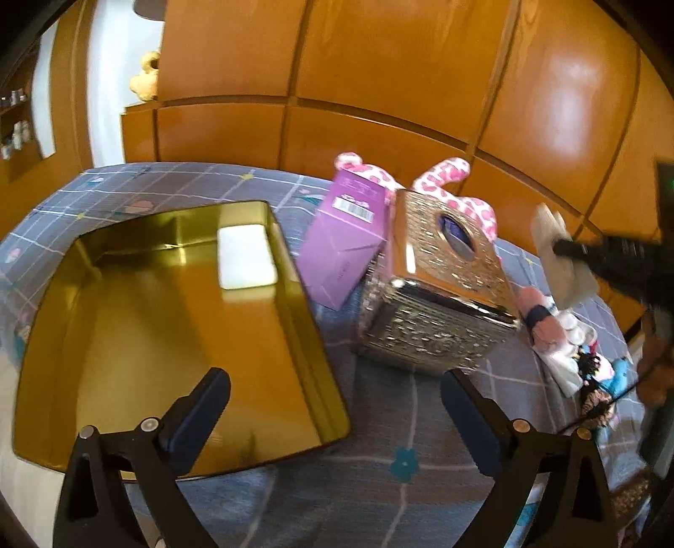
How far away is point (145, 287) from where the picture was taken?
23.0cm

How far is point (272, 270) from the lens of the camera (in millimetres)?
260

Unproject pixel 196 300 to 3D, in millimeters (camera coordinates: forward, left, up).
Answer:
(233, 139, -7)

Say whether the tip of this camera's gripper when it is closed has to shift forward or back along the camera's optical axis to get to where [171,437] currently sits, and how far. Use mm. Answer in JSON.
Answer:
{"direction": "back", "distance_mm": 73}

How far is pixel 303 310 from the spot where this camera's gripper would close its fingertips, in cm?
7.4

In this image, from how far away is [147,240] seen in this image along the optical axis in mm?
259

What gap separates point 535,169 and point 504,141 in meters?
0.101

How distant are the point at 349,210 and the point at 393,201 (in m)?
0.067

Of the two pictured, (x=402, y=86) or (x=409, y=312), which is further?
(x=402, y=86)

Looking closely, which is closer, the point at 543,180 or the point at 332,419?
the point at 332,419

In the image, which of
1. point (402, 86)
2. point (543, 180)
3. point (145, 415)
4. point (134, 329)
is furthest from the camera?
point (543, 180)

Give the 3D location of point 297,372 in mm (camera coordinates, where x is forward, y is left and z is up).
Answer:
(204, 31, -65)

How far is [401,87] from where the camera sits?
357mm

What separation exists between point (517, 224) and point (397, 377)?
52.4cm

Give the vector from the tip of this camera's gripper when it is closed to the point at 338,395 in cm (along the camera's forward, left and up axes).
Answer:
(1.5, -0.2, -2.6)

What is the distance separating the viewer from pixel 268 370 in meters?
0.201

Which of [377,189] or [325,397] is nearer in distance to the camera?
[325,397]

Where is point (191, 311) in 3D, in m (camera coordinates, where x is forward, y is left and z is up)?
(0.223, 0.138, -0.017)

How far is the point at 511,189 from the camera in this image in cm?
43.9

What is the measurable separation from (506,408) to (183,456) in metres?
0.282

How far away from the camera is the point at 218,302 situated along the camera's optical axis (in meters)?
0.236

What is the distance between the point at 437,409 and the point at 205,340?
21.3cm

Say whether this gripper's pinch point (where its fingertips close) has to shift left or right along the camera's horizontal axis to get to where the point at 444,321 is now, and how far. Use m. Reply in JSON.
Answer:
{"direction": "right", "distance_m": 0.076}

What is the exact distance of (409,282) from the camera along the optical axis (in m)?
0.159

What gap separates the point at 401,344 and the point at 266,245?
0.181m

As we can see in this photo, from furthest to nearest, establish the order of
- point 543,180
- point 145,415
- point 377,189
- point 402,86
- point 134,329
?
point 543,180 → point 402,86 → point 377,189 → point 134,329 → point 145,415

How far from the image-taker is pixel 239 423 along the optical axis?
6.51 inches
